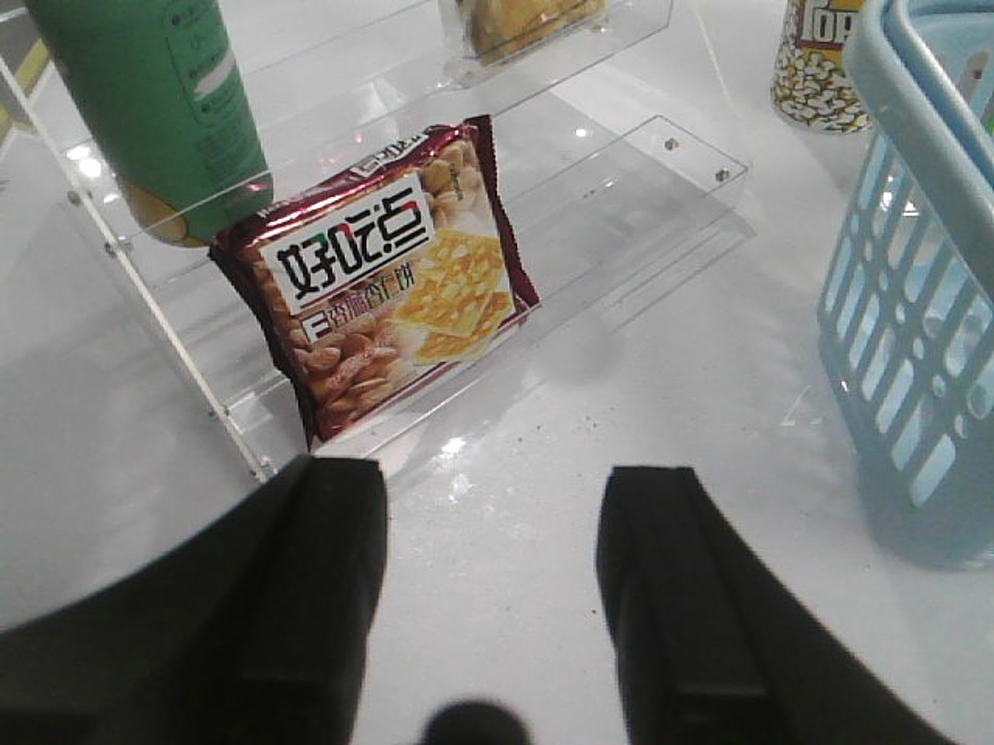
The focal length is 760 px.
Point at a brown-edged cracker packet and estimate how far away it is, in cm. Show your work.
Location: (381, 278)
Edge pixels: (268, 339), (504, 215)
Apparent size = sqrt((504 - 268)^2 + (339 - 215)^2) = 267 px
Actual size: about 13.4 cm
Depth = focal length * actual size / apparent size = 760 * 13.4 / 267 = 38.1 cm
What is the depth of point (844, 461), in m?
0.389
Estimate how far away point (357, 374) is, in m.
0.373
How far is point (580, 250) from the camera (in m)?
0.488
